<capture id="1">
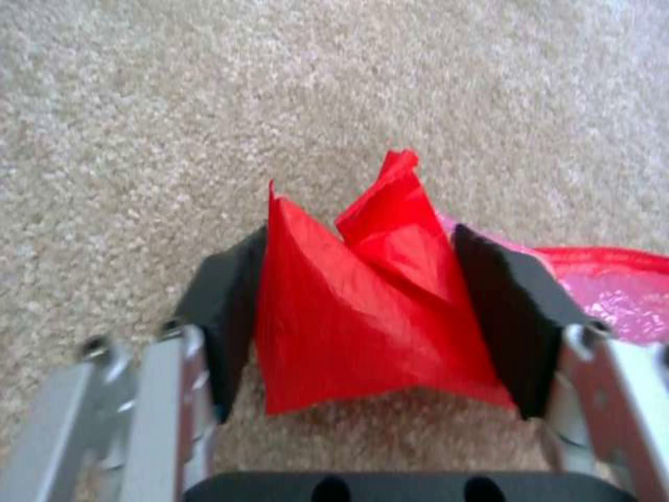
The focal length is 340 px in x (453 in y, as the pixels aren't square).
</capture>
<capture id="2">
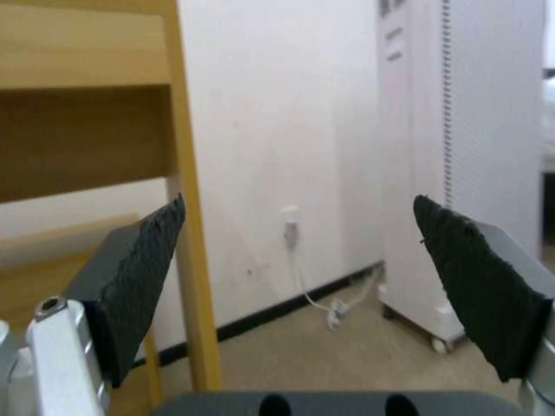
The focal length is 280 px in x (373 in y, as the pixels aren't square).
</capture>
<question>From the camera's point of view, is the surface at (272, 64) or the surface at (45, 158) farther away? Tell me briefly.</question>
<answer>It would be the surface at (272, 64).</answer>
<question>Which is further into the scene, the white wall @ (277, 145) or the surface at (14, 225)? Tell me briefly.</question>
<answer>It's the white wall @ (277, 145).</answer>
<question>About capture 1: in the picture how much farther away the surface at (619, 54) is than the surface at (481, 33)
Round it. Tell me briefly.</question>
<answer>4 centimeters, approximately.</answer>
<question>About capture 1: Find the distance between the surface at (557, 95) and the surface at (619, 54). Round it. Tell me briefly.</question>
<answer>That's roughly 10 centimeters.</answer>
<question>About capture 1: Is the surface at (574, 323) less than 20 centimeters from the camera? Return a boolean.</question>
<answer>true</answer>
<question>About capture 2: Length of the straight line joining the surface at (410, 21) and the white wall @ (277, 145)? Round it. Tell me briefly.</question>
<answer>It's about 63 centimeters.</answer>
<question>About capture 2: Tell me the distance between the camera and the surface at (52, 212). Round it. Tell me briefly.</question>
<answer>93 centimeters from the camera.</answer>
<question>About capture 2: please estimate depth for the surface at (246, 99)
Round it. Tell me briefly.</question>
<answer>Approximately 122 centimeters.</answer>
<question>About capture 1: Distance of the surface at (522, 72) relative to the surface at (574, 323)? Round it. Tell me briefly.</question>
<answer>Roughly 19 centimeters.</answer>
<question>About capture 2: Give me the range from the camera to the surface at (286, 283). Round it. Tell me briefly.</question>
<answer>Somewhere near 136 centimeters.</answer>
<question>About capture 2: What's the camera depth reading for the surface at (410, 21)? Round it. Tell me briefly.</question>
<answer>Approximately 90 centimeters.</answer>
